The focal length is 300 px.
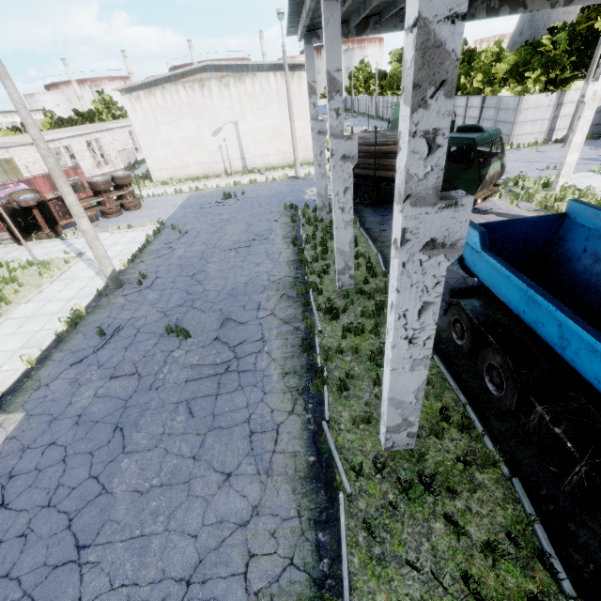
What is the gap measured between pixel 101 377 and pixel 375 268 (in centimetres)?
939

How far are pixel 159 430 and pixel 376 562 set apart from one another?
510cm

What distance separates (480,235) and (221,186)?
24578 mm

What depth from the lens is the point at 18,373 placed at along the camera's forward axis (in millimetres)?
8945

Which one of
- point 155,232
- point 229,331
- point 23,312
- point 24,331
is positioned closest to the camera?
point 229,331

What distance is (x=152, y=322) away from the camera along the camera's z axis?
10539 mm

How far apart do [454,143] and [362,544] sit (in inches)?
568

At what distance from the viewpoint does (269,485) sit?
560cm

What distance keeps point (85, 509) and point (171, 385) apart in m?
2.94

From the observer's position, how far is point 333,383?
7.46 meters

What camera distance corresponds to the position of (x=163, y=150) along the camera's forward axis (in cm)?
2900

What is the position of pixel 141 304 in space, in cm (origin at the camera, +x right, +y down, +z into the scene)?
(-615, 16, 1162)

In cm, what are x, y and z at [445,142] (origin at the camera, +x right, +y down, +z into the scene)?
(139, -151, 288)

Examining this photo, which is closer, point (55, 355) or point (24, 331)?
point (55, 355)

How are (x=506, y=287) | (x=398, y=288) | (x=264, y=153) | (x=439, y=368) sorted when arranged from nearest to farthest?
(x=398, y=288), (x=506, y=287), (x=439, y=368), (x=264, y=153)

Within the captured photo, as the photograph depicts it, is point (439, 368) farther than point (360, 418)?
Yes

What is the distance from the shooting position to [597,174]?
17.9 metres

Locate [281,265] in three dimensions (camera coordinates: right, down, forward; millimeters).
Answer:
(-826, -1512, 12898)

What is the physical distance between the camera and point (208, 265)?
13805 millimetres

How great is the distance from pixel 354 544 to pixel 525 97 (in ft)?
108

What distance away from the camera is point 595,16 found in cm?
2378

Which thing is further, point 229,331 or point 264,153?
point 264,153

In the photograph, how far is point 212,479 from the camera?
5.89 metres
